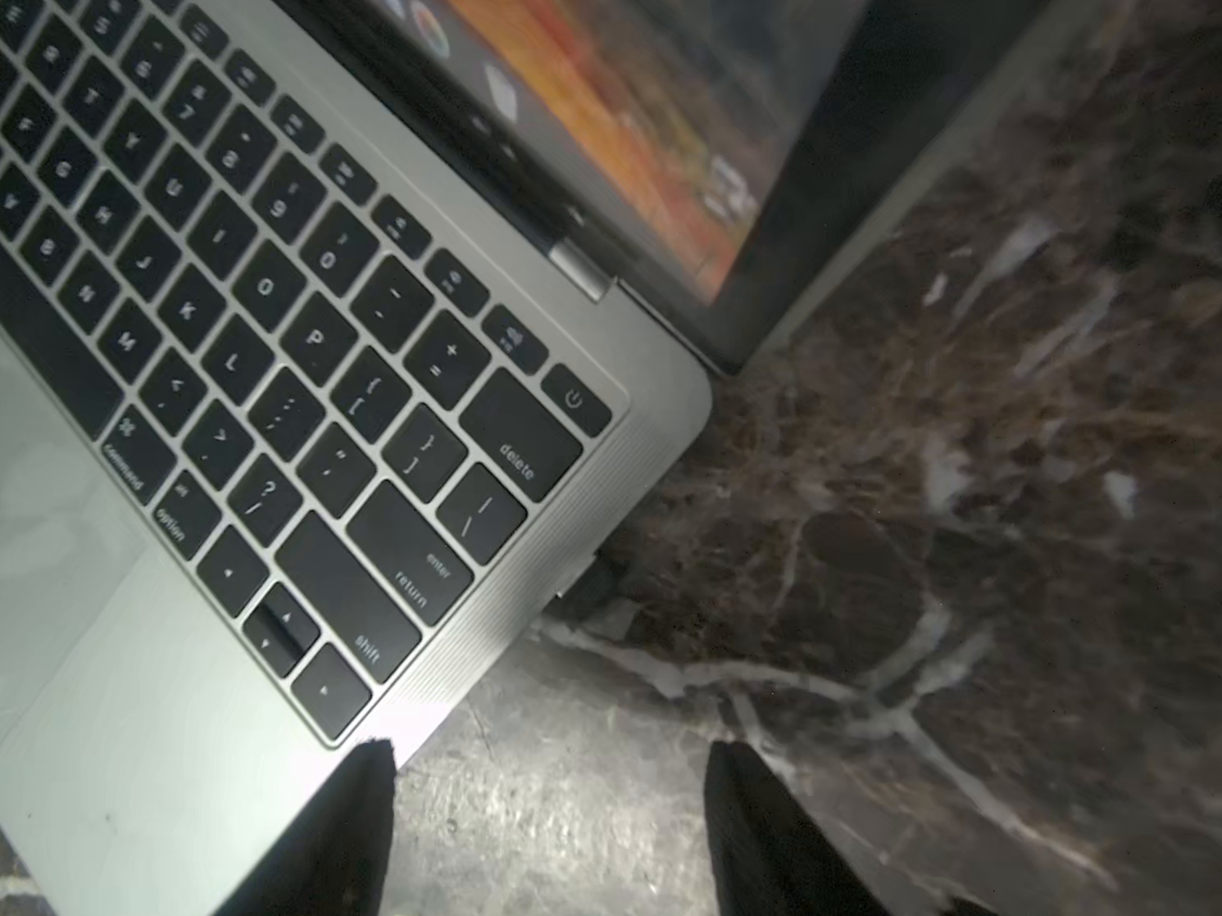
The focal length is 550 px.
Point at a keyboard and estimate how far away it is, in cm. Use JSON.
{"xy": [281, 361], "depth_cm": 14.1}
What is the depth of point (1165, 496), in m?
0.10
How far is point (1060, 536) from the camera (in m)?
0.11
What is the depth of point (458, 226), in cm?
13.2
